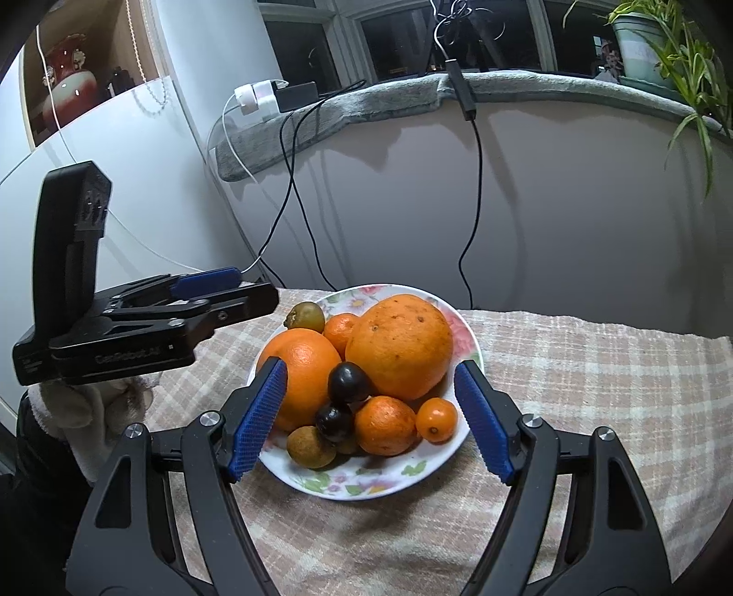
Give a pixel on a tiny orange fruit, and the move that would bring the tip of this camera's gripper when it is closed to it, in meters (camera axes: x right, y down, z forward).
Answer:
(435, 419), offset (0.035, 0.033, 0.007)

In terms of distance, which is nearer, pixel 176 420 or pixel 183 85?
pixel 176 420

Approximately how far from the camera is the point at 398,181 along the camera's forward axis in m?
0.349

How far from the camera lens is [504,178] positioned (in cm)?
28.4

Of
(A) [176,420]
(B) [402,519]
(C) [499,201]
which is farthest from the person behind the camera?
(C) [499,201]

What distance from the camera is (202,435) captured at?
0.062 metres

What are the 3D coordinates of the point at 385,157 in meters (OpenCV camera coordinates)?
(0.022, -0.168, 0.331)

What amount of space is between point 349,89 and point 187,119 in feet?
1.124

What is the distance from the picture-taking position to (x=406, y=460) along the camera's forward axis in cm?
14.2

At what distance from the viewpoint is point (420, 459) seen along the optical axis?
137 millimetres

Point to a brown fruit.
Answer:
(311, 447)

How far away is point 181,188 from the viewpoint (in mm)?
425

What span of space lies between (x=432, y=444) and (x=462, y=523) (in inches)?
2.25

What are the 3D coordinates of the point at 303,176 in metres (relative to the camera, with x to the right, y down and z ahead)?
(-0.099, -0.174, 0.403)

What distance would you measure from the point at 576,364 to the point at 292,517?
0.237m

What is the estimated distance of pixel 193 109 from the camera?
0.390m

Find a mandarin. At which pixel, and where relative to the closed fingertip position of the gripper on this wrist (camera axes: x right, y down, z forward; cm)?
(385, 423), offset (0.8, 3.6, 1.1)

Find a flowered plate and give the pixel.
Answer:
[367, 486]

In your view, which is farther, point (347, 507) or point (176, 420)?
point (176, 420)

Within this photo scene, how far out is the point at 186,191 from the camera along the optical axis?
438mm

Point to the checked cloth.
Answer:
(572,389)

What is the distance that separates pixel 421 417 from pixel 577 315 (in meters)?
0.363
